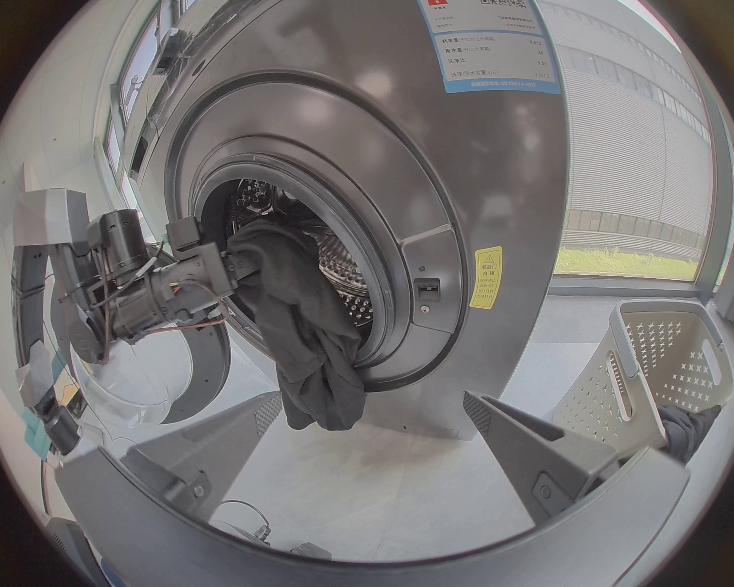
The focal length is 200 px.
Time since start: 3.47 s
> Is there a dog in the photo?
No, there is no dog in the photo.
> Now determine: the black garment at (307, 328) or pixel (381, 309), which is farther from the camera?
the black garment at (307, 328)
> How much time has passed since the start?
3.47 seconds have passed since the start.
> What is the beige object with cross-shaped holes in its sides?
A laundry basket
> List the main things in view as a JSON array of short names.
["washing machine", "robot arm", "dark cloth", "basket", "gripper fingers", "window", "yellow label", "blue and white label", "building outside", "grass"]
